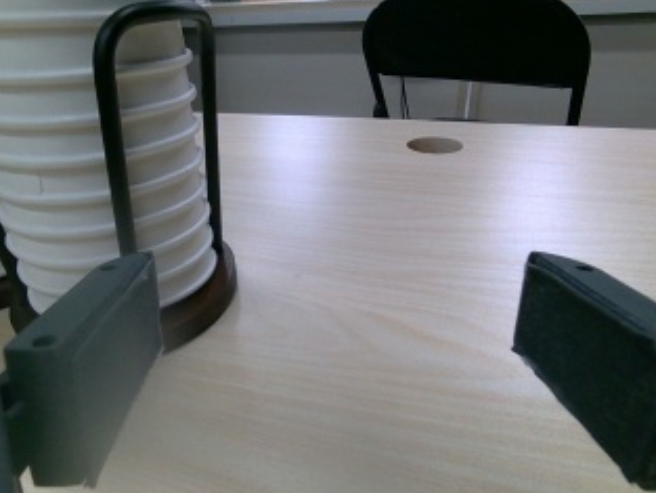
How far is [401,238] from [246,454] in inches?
6.31

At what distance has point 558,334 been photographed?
8.7cm

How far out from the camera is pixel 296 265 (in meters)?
0.248

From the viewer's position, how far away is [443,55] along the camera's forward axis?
95.0cm

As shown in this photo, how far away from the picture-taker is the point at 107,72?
137 mm

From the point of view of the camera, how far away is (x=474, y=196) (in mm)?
320

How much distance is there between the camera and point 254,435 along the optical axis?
154 millimetres

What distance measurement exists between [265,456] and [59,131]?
0.126 m

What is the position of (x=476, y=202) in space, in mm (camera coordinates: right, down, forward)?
(99, -30, 313)

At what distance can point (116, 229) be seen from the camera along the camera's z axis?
0.162 m

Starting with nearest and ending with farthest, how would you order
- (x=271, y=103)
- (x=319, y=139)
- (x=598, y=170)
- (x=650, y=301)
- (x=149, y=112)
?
(x=650, y=301), (x=149, y=112), (x=598, y=170), (x=319, y=139), (x=271, y=103)

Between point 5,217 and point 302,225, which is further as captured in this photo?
point 302,225

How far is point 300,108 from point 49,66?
5.104 feet

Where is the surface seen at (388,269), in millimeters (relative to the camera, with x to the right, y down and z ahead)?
(31, 12, 242)

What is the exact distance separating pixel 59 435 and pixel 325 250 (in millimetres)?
203

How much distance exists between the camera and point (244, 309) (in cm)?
21.5

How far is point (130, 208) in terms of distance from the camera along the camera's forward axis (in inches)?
6.26

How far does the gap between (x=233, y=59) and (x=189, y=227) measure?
1595 millimetres

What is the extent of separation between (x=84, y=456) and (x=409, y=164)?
343mm

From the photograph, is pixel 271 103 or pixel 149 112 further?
pixel 271 103

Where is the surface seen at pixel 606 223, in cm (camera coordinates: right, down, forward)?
(16.5, -1.4, 28.1)

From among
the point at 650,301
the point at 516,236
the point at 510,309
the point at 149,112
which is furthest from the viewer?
the point at 516,236

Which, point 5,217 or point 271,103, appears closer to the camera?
point 5,217
